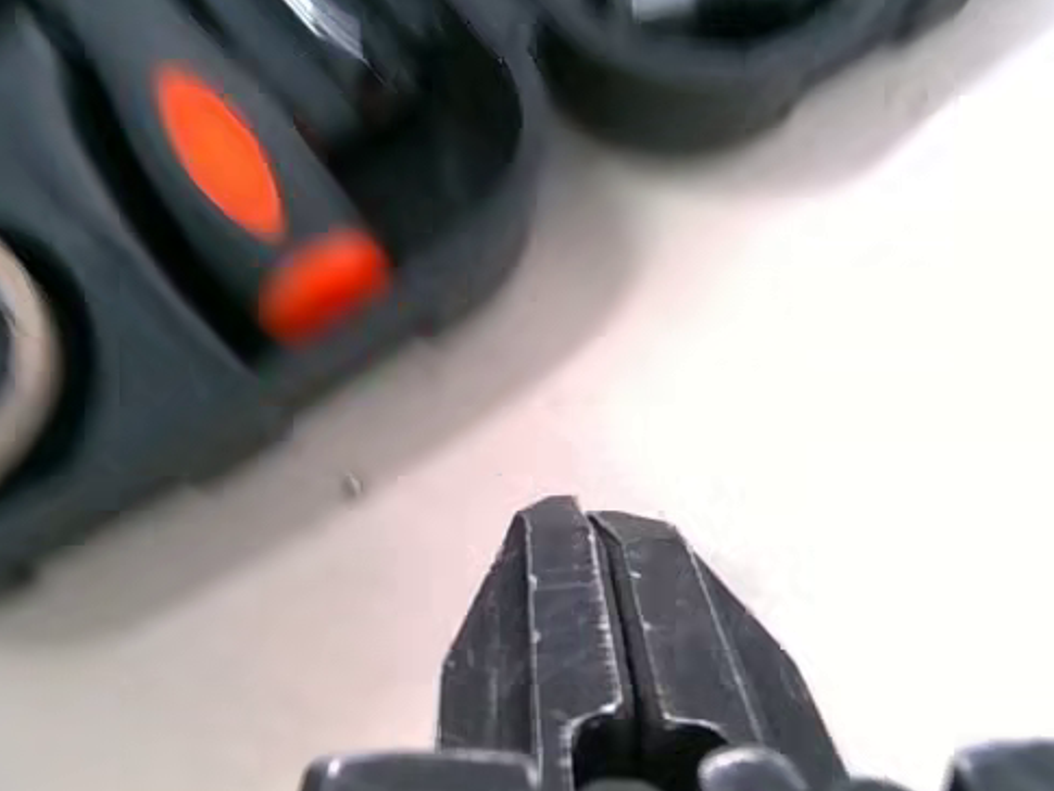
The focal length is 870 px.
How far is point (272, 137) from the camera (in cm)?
13.9
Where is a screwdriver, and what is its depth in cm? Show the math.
Pixel: (255, 205)
Opposite edges: (156, 191), (275, 104)
Apparent size = √((275 − 156)² + (191 − 104)²) = 147 px
Actual size ≈ 2.4 cm
Depth = focal length × actual size / apparent size = 870 × 2.4 / 147 = 14.2 cm
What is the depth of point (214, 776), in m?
0.133
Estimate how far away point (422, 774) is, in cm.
5.3
